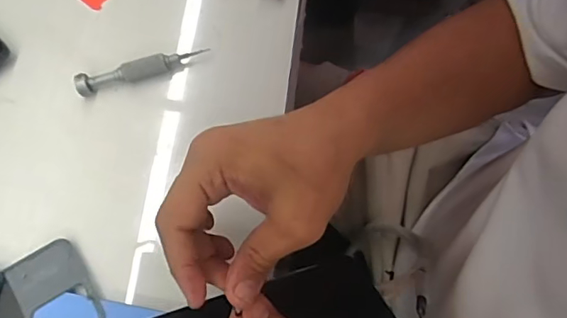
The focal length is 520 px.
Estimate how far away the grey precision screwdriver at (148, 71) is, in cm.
42.6
